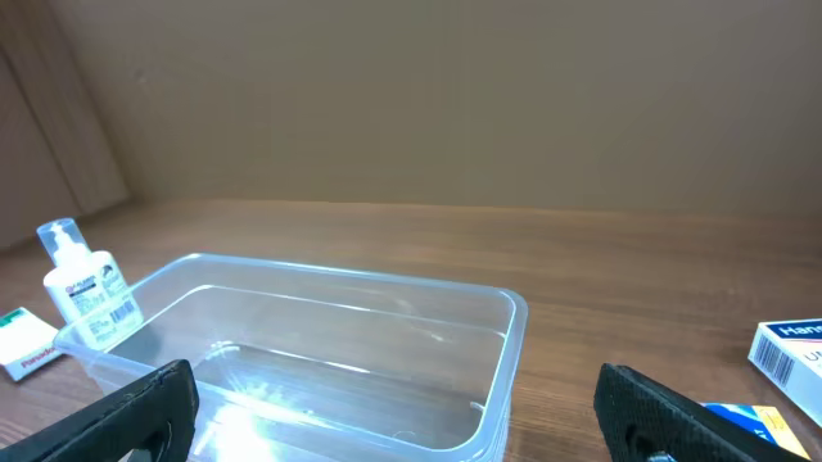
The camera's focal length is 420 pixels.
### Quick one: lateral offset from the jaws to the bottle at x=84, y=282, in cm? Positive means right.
-32.3

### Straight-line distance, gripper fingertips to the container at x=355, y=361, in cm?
28.8

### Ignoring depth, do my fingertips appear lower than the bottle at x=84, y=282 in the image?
yes

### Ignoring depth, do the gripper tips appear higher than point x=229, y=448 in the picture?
yes

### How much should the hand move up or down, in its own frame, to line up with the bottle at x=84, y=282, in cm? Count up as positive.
-14.7

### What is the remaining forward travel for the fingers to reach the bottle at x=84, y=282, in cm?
27.6

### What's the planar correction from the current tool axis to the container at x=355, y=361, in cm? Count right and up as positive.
-4.7, -18.8

